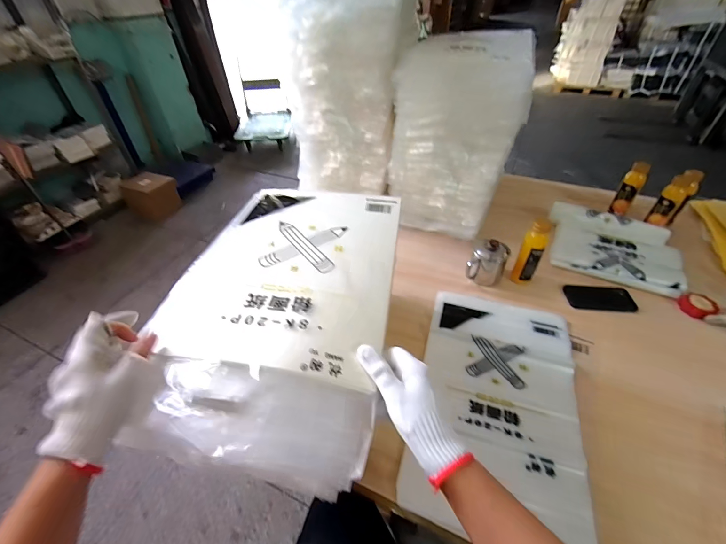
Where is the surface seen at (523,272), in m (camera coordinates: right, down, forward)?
(0.393, 0.002, 0.799)

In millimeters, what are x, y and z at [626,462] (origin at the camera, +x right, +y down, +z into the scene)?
(448, 324, 554)

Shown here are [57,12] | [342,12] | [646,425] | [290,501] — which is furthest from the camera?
[57,12]

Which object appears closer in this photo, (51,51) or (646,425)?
(646,425)

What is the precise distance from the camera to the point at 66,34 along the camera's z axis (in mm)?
1916

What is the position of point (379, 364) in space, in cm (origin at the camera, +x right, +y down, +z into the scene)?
(1.8, 9.9, 35.0)

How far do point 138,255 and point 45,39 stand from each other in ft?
4.261

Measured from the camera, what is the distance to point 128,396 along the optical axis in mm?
320

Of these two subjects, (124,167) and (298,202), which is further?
(124,167)

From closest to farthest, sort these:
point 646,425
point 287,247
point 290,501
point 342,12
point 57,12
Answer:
point 287,247, point 646,425, point 342,12, point 290,501, point 57,12

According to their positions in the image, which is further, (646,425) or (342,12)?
(342,12)

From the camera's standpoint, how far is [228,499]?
1153 mm

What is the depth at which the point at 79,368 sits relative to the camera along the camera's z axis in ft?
1.036

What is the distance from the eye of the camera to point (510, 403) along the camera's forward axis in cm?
60.8

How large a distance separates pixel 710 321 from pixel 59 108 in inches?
120.46

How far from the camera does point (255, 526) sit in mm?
1103

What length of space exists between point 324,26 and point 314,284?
0.587 metres

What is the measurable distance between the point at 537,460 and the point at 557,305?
1.228 feet

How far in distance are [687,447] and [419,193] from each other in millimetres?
734

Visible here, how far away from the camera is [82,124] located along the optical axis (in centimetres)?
206.1

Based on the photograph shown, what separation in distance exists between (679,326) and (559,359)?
0.280 m

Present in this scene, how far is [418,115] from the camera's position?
744 mm

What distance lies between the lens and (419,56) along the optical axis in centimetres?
67.6
